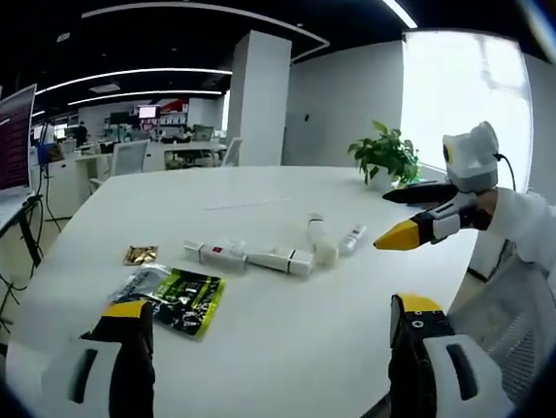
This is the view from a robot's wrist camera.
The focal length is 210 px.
3D dist the small gold packet @ (140, 255) to the cream bottle @ (322, 241) = 0.348 m
3D dist the white table @ (278, 362) to point (157, 307) = 0.174 m
3D dist the potted plant @ (383, 156) to the red label @ (216, 249) = 0.909 m
3D dist point (377, 366) to the white tube @ (282, 260) = 0.227 m
3D dist point (228, 65) to point (242, 377) = 5.436 m
3D dist point (207, 221) to point (386, 117) = 2.650 m
the white table @ (278, 362) depth = 0.185 m
